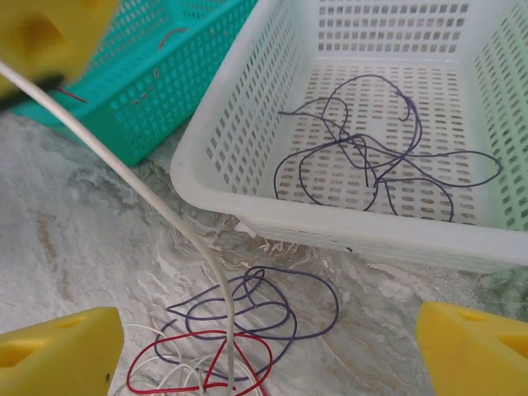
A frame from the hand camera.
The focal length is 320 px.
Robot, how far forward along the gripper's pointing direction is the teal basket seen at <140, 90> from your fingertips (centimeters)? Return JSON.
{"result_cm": 24.3}

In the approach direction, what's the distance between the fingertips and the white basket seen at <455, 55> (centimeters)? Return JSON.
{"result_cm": 34.5}

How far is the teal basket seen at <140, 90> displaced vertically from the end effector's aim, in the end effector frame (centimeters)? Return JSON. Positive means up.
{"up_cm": 3.6}

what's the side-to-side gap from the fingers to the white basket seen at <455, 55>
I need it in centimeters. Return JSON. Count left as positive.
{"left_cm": -22.7}

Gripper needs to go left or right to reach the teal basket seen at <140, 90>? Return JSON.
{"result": "left"}

